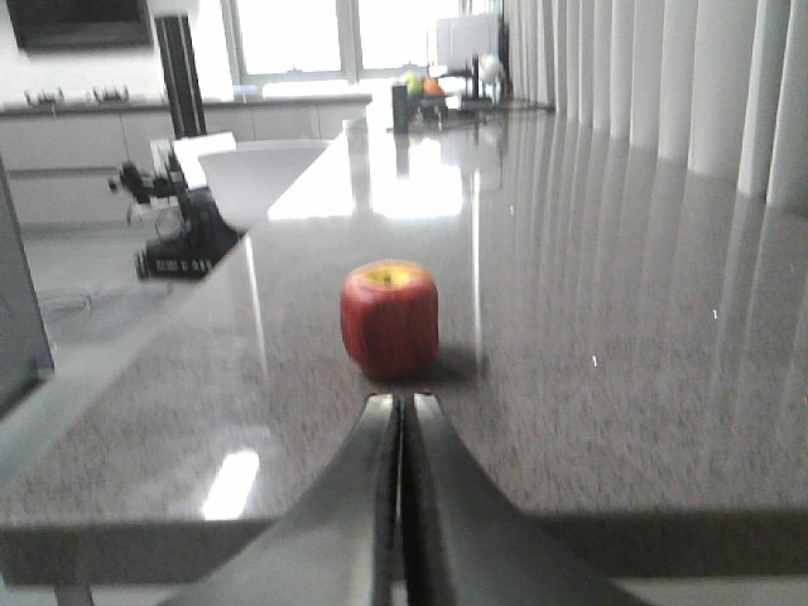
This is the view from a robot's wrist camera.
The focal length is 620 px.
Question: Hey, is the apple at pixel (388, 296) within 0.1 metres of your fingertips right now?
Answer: No

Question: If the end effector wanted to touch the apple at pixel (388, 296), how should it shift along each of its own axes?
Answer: Left 0.005 metres, down 0.081 metres, forward 0.268 metres

